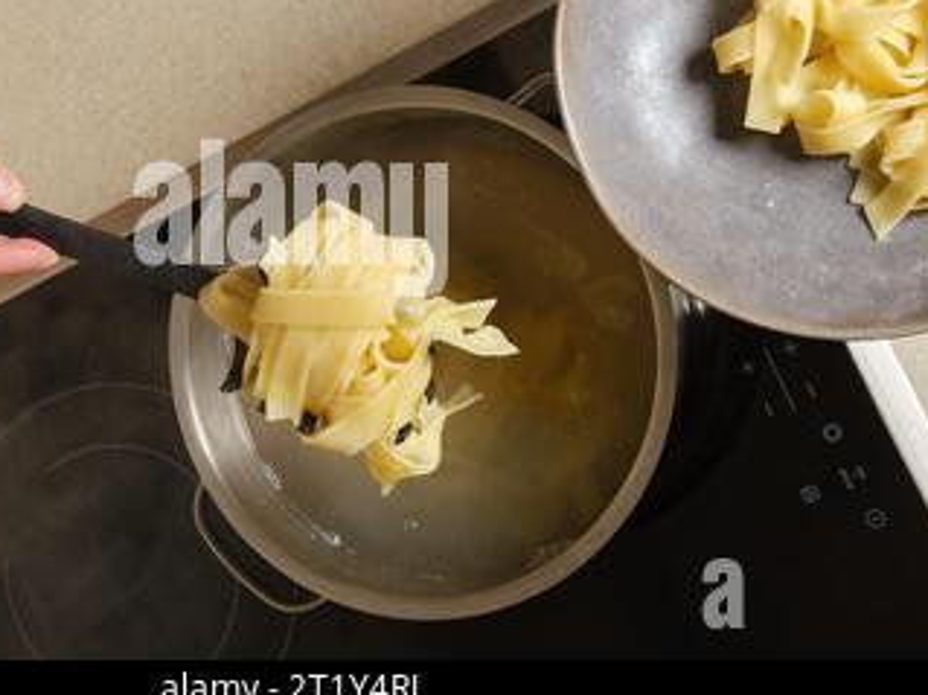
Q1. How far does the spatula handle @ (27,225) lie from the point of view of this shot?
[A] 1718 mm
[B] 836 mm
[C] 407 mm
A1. B

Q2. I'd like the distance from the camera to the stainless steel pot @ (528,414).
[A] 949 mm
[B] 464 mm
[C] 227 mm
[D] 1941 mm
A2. A

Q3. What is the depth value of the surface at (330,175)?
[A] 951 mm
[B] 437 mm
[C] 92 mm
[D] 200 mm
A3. A

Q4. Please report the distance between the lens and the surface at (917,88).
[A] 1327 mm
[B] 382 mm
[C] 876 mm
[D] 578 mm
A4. C

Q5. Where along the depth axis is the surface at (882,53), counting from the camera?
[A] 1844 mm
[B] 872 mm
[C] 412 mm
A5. B

